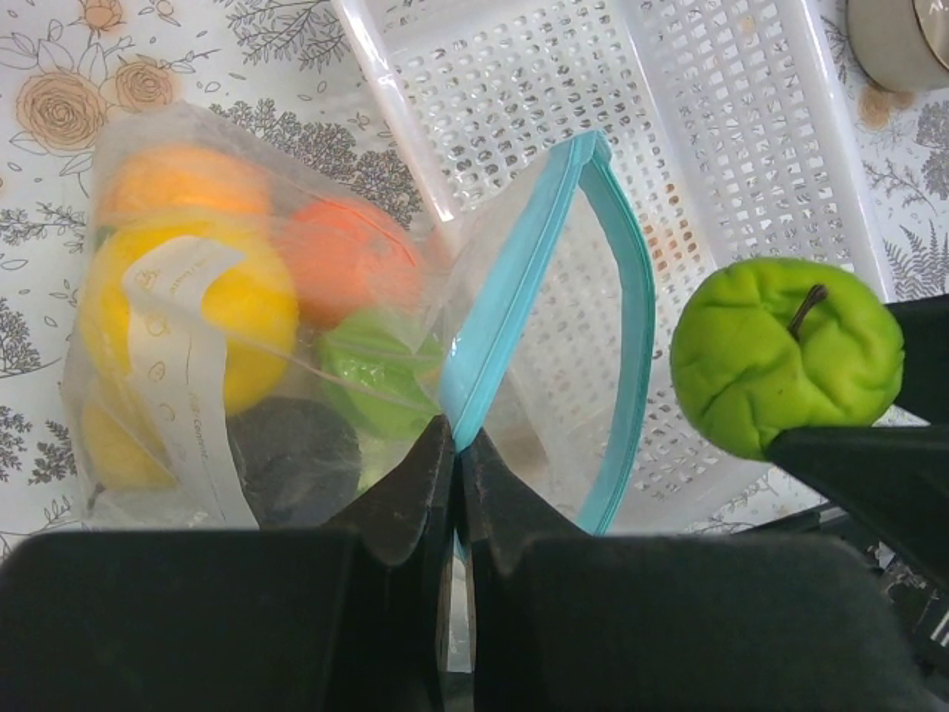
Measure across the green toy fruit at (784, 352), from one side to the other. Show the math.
Real size ≈ 5.4 cm
Edges: (754, 260), (809, 425)
Size in pixels = sqrt((809 - 754)^2 + (425 - 260)^2) = 174 px
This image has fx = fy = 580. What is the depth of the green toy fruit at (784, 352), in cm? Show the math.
Depth = focal length * real size / size in pixels = 580 * 5.4 / 174 = 18.0 cm
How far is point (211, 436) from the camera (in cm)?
20.5
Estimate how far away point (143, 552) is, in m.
0.03
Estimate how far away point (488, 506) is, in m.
0.09
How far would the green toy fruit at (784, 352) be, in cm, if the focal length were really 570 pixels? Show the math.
Depth = focal length * real size / size in pixels = 570 * 5.4 / 174 = 17.7 cm
